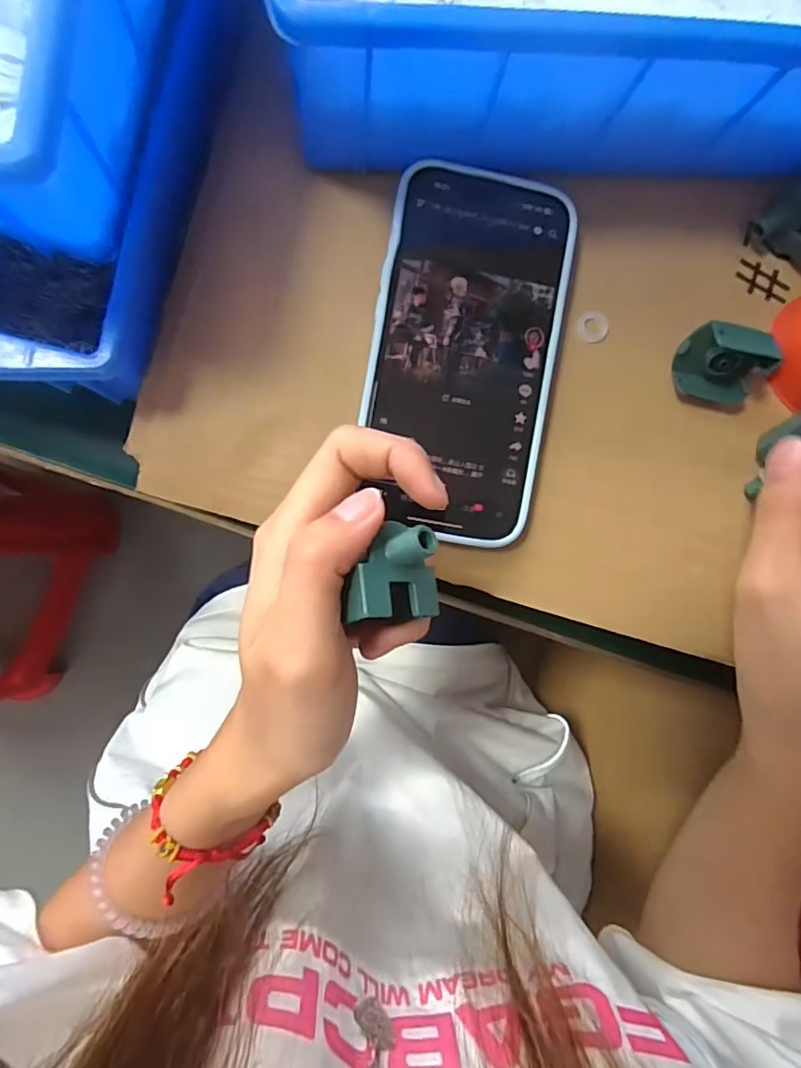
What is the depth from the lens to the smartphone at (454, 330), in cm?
22.4
